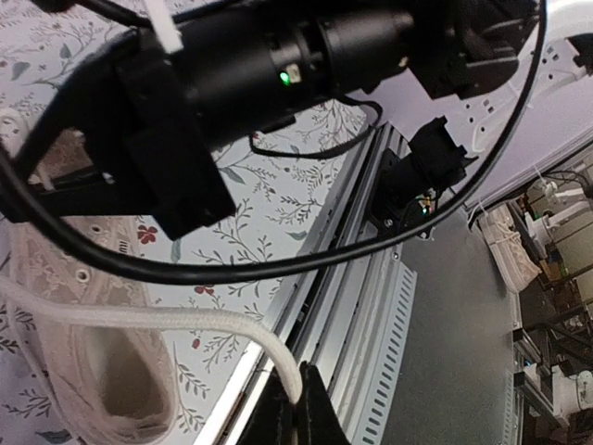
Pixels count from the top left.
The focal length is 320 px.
> What is the depth value of the spot at pixel [245, 58]? In centimeters, please.
10.0 centimeters
> With the spot at pixel [372, 82] as zero, what's the depth of the spot at pixel [328, 194]? In centimeters, please.
26.6 centimeters
> How far is the spot at pixel [304, 200] away from the spot at pixel [313, 312]? In centimeters, please.
13.1 centimeters
> What is the depth value of the spot at pixel [393, 395]? In centimeters, please.
29.5 centimeters
> distance from camera to the spot at pixel [313, 312]? In centimeters, please.
29.5 centimeters
> What depth does the camera see the spot at pixel [304, 200] at? In centimeters, please.
36.4 centimeters
> What's the camera depth reading for the spot at pixel [506, 371]? In centimeters, please.
47.2 centimeters
